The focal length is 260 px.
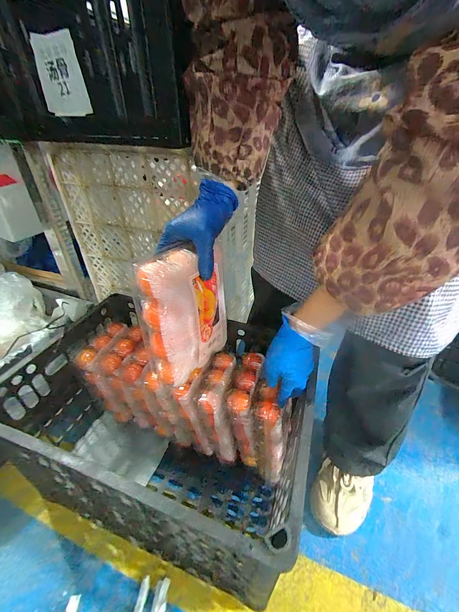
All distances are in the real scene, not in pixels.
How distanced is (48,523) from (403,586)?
62.9cm

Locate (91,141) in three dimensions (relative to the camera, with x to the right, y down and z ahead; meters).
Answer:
(-0.267, -0.318, 0.503)

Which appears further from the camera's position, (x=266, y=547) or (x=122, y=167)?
(x=122, y=167)

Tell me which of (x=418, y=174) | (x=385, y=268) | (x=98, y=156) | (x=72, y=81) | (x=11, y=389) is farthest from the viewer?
(x=98, y=156)

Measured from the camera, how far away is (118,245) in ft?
2.050

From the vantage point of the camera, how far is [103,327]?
57.6 cm

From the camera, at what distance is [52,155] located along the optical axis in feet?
1.763

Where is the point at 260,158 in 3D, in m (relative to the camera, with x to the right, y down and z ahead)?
(0.038, -0.185, 0.325)

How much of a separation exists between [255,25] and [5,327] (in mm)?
712

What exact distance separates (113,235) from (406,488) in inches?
33.62

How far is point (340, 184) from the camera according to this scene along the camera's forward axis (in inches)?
15.24

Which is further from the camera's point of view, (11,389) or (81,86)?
(11,389)

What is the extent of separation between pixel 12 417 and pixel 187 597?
1.309ft

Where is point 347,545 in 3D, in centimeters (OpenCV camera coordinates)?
(21.2, 42.9, 46.7)

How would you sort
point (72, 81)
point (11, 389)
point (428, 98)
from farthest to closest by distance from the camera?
point (11, 389) > point (72, 81) > point (428, 98)

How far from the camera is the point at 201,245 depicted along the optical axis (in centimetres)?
32.2

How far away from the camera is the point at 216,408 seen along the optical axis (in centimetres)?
43.7

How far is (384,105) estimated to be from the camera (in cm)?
31.5

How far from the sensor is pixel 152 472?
539 mm

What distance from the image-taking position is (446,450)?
2.037 feet

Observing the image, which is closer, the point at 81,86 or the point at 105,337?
the point at 81,86

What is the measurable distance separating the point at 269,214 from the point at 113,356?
1.305 feet

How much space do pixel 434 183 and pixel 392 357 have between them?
253 mm
